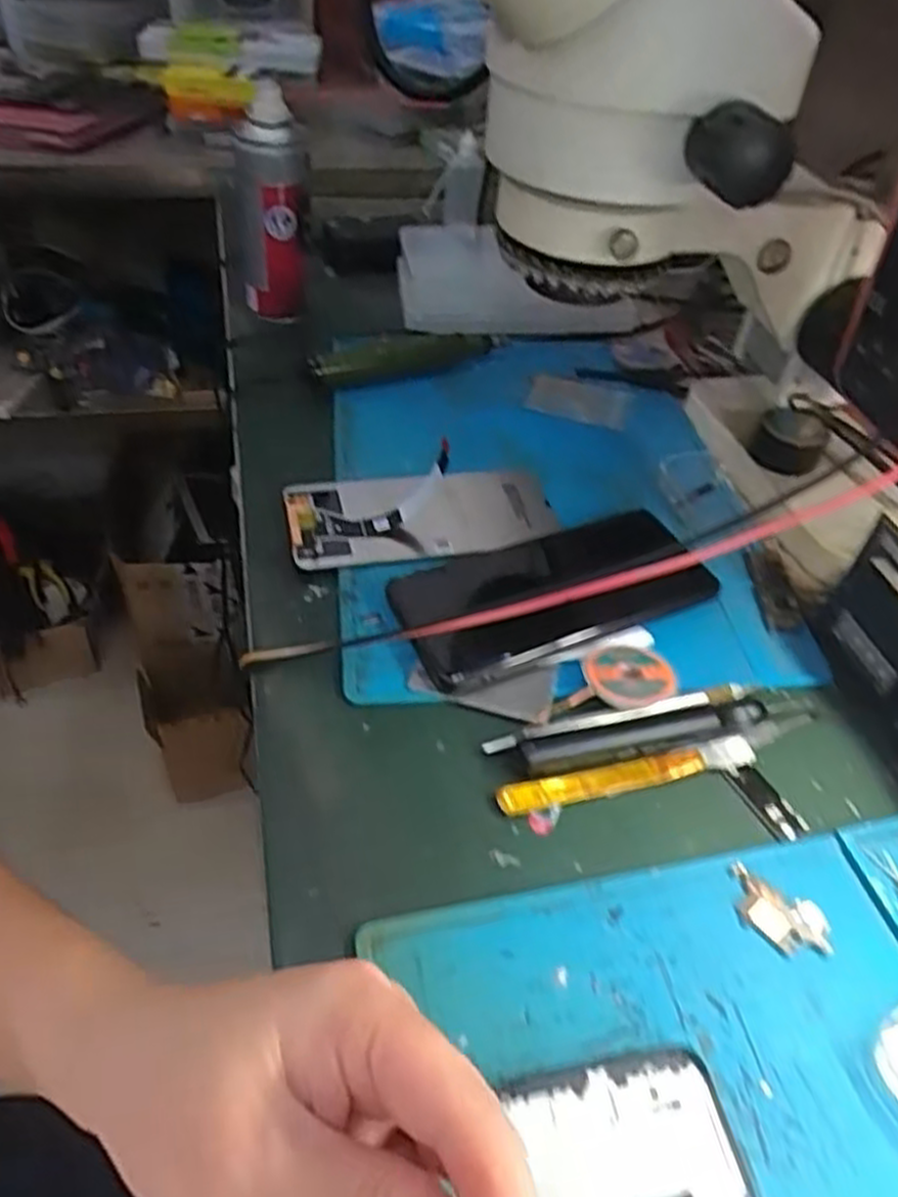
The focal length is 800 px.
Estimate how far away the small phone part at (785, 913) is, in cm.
31.1
